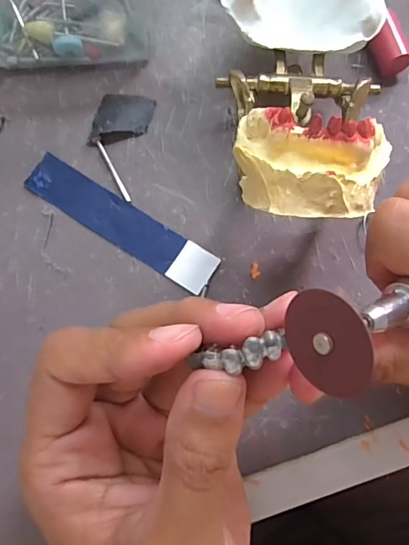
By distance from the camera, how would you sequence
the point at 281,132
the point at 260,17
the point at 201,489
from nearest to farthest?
the point at 201,489
the point at 281,132
the point at 260,17

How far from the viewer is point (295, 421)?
20.2cm

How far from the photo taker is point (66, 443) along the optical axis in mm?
140

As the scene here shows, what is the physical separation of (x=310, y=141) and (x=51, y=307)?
0.464 feet

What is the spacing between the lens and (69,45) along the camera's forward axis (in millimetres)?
229

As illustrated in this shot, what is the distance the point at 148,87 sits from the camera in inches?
9.40

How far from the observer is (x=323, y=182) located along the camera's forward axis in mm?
145

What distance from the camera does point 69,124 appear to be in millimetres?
236

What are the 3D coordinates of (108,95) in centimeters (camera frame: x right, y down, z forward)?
(-5.0, -9.4, 23.7)

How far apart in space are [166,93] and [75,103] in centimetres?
4.8

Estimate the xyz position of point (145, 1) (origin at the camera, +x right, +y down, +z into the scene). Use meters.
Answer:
(-0.032, -0.151, 0.247)

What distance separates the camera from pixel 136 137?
232mm

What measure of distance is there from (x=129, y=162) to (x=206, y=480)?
0.16 metres

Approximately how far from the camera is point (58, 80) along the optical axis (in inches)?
9.49

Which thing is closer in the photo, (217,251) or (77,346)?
(77,346)

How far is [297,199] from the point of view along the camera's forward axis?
0.15 m

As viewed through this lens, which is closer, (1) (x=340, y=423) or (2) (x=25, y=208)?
(1) (x=340, y=423)

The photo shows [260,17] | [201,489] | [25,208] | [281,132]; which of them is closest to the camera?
[201,489]

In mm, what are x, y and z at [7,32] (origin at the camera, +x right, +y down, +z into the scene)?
(-100, -123, 233)

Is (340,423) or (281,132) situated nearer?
(281,132)

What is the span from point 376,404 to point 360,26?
0.565 feet

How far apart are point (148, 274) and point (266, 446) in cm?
9.6

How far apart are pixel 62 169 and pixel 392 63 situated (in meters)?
0.18
